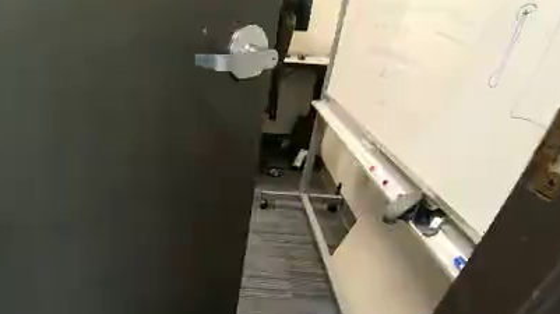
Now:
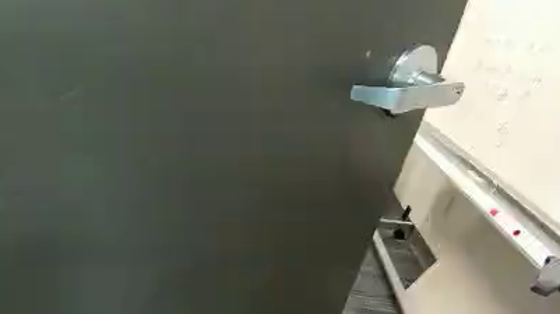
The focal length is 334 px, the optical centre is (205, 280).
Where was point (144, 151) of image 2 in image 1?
[33, 99]
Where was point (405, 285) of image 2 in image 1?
[332, 248]
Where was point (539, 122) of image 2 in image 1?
[403, 91]
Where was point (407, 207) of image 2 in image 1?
[339, 184]
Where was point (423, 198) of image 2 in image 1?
[350, 175]
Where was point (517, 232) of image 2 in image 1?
[385, 181]
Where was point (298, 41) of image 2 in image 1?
[141, 20]
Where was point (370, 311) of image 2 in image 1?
[301, 273]
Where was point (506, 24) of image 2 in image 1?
[384, 11]
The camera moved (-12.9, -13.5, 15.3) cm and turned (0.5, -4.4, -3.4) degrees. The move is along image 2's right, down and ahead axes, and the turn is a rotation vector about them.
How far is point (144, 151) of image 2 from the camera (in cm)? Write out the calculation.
In image 1: (33, 99)
Lens distortion: small
Corrected for the turn = (33, 99) rotated by (-0.5, 4.4, 3.4) degrees = (75, 100)
Shift in x = 75 − 144 = -69 px
Pixels from centre = 75 − 205 = -130 px
Depth = (focal length × move right − pixels from centre × move ahead) ÷ shift = (334 × (-12.9) − (-130) × 15.3) ÷ (-69) = (-4308.6 − (-1989)) ÷ (-69) = -2319.6 ÷ (-69) = 33.6 cm
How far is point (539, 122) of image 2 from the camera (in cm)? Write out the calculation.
In image 1: (403, 91)
Lens distortion: too large to triangulate
Depth by eye ≈ 83.5 cm
